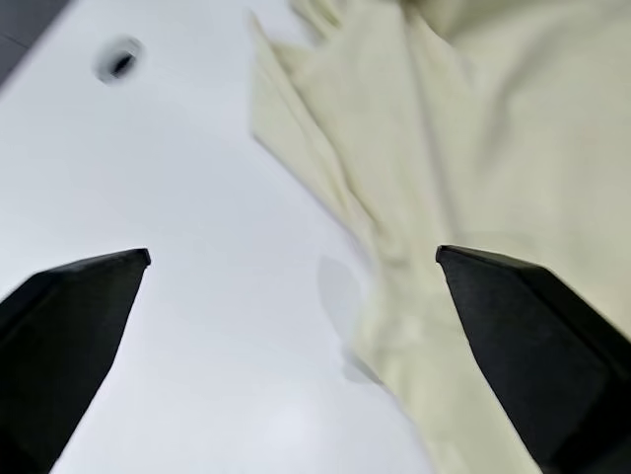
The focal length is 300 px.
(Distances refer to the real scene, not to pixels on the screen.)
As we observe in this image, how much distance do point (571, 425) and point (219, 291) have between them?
238 millimetres

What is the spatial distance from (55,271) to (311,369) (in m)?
0.182

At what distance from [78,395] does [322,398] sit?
17.3 cm

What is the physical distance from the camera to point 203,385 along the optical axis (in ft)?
0.763

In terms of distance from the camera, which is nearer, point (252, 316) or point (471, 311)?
point (471, 311)

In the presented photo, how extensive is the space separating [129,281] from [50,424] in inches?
1.59

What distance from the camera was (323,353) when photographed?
222 millimetres

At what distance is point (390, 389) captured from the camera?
20.7 cm

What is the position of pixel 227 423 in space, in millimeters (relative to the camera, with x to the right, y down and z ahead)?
(-67, 127, 221)

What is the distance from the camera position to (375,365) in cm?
21.3

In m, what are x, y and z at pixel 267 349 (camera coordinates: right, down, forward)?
(-0.039, 0.076, 0.231)

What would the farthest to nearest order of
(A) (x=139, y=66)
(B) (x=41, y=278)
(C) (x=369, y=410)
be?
(A) (x=139, y=66), (C) (x=369, y=410), (B) (x=41, y=278)

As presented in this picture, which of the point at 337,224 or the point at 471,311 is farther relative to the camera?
the point at 337,224

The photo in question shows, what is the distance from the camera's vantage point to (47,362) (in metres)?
0.061

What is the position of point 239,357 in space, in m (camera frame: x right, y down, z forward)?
(-0.061, 0.083, 0.233)

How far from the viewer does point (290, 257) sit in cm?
24.8

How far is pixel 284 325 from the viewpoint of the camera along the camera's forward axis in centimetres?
23.3

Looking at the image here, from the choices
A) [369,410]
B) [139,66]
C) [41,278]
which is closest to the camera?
[41,278]

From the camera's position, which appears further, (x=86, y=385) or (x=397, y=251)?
(x=397, y=251)

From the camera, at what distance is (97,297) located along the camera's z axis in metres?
0.077

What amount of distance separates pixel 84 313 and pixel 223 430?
0.189m

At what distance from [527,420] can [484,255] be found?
0.040 m

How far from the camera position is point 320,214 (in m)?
0.254
